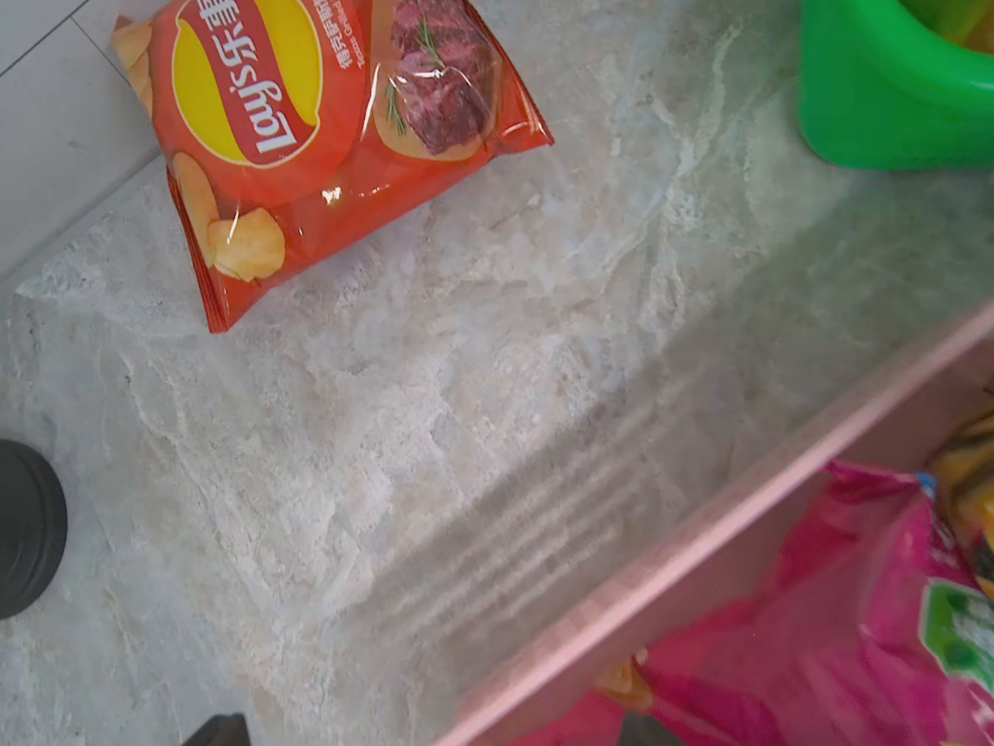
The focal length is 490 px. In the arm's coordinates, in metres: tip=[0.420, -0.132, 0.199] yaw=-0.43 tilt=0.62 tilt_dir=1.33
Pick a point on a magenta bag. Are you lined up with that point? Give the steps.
Magenta bag: at (855, 695)
Where the gripper would land if lowered straight down: (482, 592)
Error right in the picture ~ 0.125 m
Error up in the picture ~ -0.016 m
Picture right, in the arm's axes = (cos(yaw), sin(yaw)) = (cos(-0.43), sin(-0.43)) = (0.909, -0.417)
Picture up, in the arm's axes = (-sin(yaw), cos(yaw)) = (0.417, 0.909)
Move = error right * picture right + error up * picture up = 0.125 * (0.909, -0.417) + (-0.016) * (0.417, 0.909) = (0.107, -0.067) m
Target = tip + move = (0.420, -0.132) + (0.107, -0.067) = (0.527, -0.199) m
Distance to move = sqrt(0.107**2 + (-0.067)**2) = 0.126 m
Lined up (within 0.02 m)? 0.126 >= 0.02, so no
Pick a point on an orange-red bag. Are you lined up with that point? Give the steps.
Orange-red bag: at (329, 102)
Where the gripper would land if lowered straight down: (482, 592)
Error right in the picture ~ -0.068 m
Error up in the picture ~ 0.230 m
Picture right, in the arm's axes = (cos(yaw), sin(yaw)) = (cos(-0.43), sin(-0.43)) = (0.909, -0.417)
Picture up, in the arm's axes = (-sin(yaw), cos(yaw)) = (0.417, 0.909)
Move = error right * picture right + error up * picture up = -0.068 * (0.909, -0.417) + 0.230 * (0.417, 0.909) = (0.034, 0.237) m
Target = tip + move = (0.420, -0.132) + (0.034, 0.237) = (0.454, 0.105) m
Distance to move = sqrt(0.034**2 + 0.237**2) = 0.239 m
Lined up (within 0.02 m)? 0.239 >= 0.02, so no
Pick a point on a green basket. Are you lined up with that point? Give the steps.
Green basket: at (904, 102)
Where the gripper would land if lowered straight down: (482, 592)
Error right in the picture ~ 0.177 m
Error up in the picture ~ 0.192 m
Picture right, in the arm's axes = (cos(yaw), sin(yaw)) = (cos(-0.43), sin(-0.43)) = (0.909, -0.417)
Picture up, in the arm's axes = (-sin(yaw), cos(yaw)) = (0.417, 0.909)
Move = error right * picture right + error up * picture up = 0.177 * (0.909, -0.417) + 0.192 * (0.417, 0.909) = (0.241, 0.101) m
Target = tip + move = (0.420, -0.132) + (0.241, 0.101) = (0.661, -0.031) m
Distance to move = sqrt(0.241**2 + 0.101**2) = 0.261 m
Lined up (within 0.02 m)? 0.261 >= 0.02, so no
